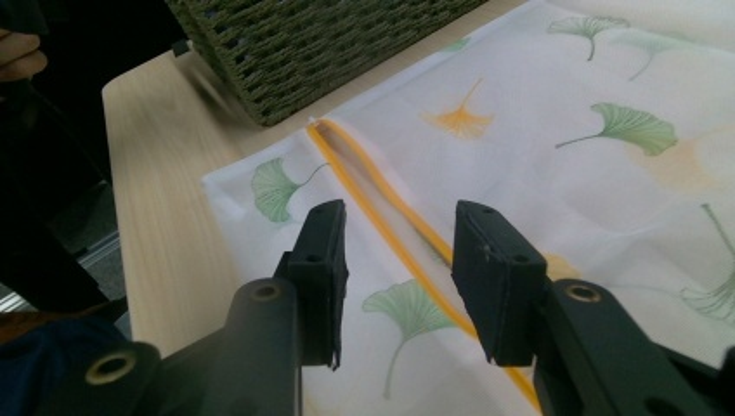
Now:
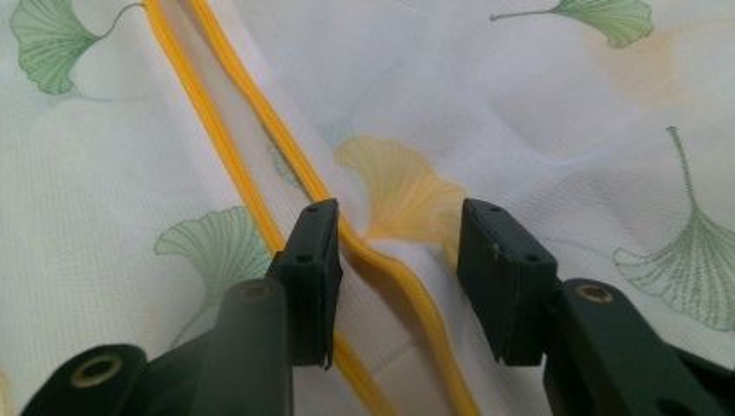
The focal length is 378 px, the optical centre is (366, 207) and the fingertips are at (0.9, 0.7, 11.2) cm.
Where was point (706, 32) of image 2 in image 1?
[719, 137]
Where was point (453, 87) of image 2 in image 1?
[538, 193]
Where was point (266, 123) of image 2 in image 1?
[418, 228]
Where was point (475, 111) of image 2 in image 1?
[557, 207]
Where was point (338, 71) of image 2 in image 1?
[459, 191]
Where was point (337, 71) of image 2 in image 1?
[458, 191]
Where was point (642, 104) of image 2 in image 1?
[679, 191]
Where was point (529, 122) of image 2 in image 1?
[597, 210]
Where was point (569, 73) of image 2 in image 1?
[620, 176]
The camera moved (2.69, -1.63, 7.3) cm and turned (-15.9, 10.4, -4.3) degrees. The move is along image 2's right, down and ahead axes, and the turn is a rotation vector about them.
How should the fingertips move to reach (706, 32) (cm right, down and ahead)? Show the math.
Same point in image 1: (719, 137)
Lens distortion: small
With the camera's turn undone = (719, 137) rotated by (15.9, -10.4, 4.3) degrees = (636, 62)
Disparity in x = 636 - 706 = -70 px
Pixels from centre = 636 - 366 = 270 px
Depth = (focal length · move right - pixels from centre · move ahead) / disparity = (378 · 2.69 - 270 · 7.3) / (-70) = (1016.82 - 1971) / (-70) = -954.18 / (-70) = 13.6 cm
Right of the camera = (x - centre x) · depth / focal length = (706 - 366) · 13.6 / 378 = 12.2 cm
Down from the camera = (y - centre y) · depth / focal length = (32 - 207) · 13.6 / 378 = -6.3 cm
From the fingertips = (right, down, depth) - fingertips = (12.2, -6.3, 13.6) - (0.9, 0.7, 11.2) = (11.3, -7.0, 2.4) cm
Is that point where the fingertips would close? no
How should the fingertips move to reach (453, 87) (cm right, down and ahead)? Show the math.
Same point in image 1: (538, 193)
Lens distortion: small, but the parallax is too slight for a reliable depth
Depth ≈ 13.4 cm
Right of the camera = (x - centre x) · depth / focal length = (453 - 366) · 13.4 / 378 = 3.1 cm
Down from the camera = (y - centre y) · depth / focal length = (87 - 207) · 13.4 / 378 = -4.3 cm
From the fingertips = (right, down, depth) - fingertips = (3.1, -4.3, 13.4) - (0.9, 0.7, 11.2) = (2.2, -5.0, 2.2) cm
Is that point where the fingertips would close? no
